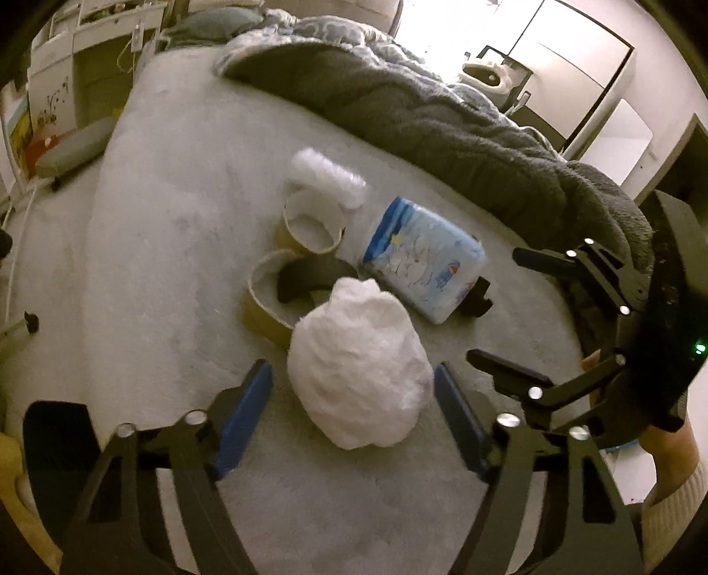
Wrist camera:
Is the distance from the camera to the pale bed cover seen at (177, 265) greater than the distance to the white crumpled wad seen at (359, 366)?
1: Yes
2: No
1
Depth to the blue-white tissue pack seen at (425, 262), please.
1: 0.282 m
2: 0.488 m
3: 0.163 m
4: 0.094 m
3
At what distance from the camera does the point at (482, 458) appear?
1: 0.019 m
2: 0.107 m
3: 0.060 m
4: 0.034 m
3
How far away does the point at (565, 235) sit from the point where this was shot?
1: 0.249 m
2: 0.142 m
1
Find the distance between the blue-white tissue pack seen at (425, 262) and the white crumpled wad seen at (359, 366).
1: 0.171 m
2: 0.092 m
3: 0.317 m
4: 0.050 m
2
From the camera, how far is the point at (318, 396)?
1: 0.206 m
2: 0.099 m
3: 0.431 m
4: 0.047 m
2
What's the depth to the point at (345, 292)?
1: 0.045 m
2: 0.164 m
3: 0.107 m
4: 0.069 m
3
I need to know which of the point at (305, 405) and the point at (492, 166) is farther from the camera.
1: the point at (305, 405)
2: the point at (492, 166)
2
